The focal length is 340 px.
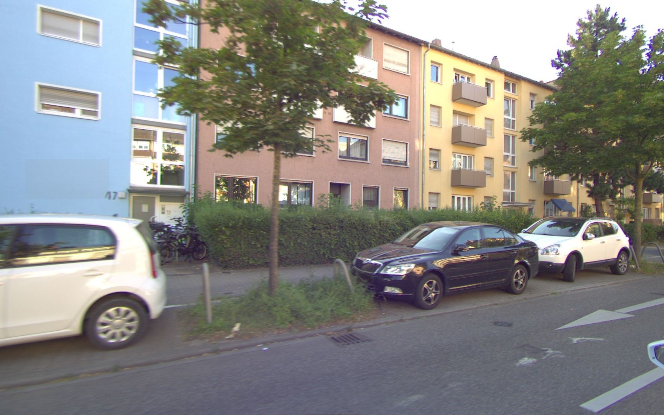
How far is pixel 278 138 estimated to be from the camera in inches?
203

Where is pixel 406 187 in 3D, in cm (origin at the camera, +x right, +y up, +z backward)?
(451, 137, -2140)

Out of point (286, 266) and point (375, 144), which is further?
point (375, 144)

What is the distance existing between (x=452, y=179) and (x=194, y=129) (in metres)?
16.0

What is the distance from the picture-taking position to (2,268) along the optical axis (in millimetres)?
3372

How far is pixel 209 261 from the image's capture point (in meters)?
9.63

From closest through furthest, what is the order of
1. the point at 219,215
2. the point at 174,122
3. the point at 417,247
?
the point at 417,247 → the point at 219,215 → the point at 174,122

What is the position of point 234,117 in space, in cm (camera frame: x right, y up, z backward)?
(-155, 140, -531)

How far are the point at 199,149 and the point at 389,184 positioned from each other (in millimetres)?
10832

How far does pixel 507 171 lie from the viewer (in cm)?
2682

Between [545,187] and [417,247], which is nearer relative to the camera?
[417,247]

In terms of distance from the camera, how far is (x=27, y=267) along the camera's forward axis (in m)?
3.46

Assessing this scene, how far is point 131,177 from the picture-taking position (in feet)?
46.4

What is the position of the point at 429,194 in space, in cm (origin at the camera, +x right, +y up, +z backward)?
(620, 96, -2237)

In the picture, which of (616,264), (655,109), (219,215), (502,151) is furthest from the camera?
(502,151)

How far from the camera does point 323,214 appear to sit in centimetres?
1001

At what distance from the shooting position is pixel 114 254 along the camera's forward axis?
391 cm

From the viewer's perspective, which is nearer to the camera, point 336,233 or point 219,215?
point 219,215

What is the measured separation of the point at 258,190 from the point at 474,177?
48.1ft

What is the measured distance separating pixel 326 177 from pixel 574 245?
12.0 m

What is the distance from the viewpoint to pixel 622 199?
105ft

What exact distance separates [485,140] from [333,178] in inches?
514

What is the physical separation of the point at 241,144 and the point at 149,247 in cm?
200
